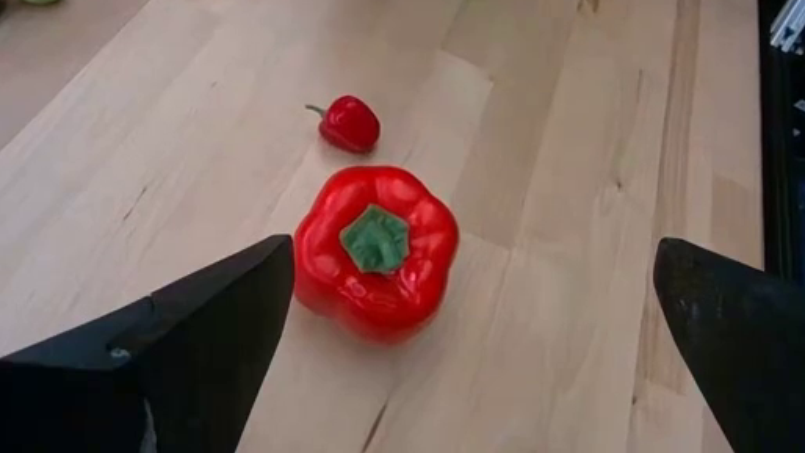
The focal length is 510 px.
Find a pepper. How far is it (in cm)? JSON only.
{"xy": [375, 245], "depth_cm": 21.2}
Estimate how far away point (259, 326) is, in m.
0.10
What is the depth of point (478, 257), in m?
0.31
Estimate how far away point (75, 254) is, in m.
0.25
